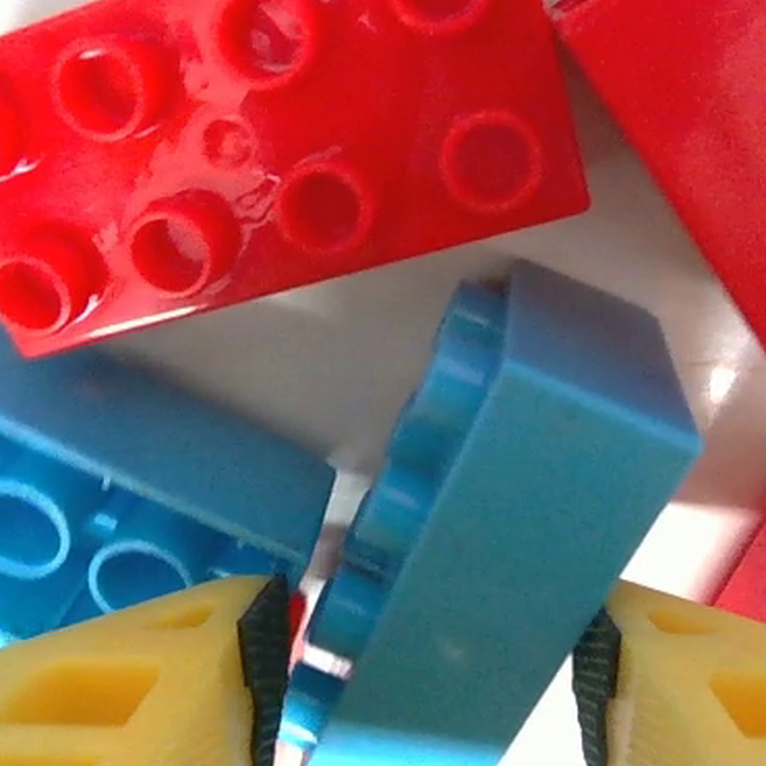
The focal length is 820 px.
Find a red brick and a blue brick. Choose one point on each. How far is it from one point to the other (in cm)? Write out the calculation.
Red brick: at (239, 139), depth: about 7.8 cm
Blue brick: at (487, 512), depth: about 7.6 cm
Difference in the image plane: about 4.2 cm
Depth difference = 7.8 - 7.6 = 0.2 cm
Straight-line distance = sqrt(difference in the image plane^2 + depth difference^2) = sqrt(4.2^2 + 0.2^2) = 4.2 cm
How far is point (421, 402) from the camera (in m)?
0.079
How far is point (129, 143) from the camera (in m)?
0.079
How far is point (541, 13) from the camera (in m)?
0.070
